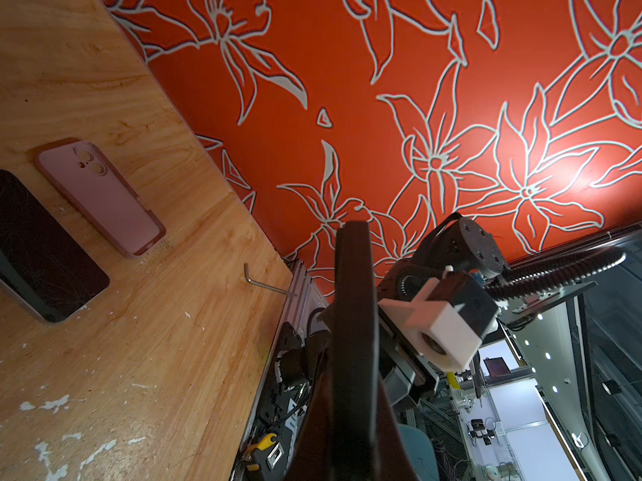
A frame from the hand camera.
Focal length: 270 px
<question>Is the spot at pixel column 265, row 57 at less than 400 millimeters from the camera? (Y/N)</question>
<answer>N</answer>
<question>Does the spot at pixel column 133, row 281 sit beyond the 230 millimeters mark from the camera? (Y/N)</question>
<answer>Y</answer>
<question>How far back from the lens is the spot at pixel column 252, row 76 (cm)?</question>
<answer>approx. 59.4 centimeters</answer>
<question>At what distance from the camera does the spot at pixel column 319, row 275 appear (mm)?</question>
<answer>approx. 849 millimeters</answer>
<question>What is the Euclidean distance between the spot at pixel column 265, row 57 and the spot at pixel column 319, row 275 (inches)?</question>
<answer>approx. 21.7 inches</answer>
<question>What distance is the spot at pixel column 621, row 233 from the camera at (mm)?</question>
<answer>approx. 632 millimeters</answer>
